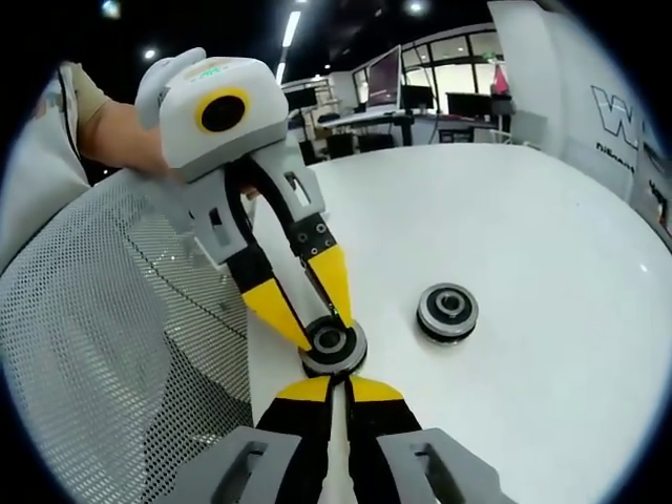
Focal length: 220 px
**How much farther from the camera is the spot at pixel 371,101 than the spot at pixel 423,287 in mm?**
533

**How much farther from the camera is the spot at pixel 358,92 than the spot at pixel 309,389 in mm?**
3583

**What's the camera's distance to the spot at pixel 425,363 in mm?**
122

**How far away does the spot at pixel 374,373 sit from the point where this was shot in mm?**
124

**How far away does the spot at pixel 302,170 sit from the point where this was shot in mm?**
129

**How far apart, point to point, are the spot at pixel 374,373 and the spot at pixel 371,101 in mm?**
937

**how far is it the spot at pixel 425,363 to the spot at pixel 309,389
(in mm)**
75

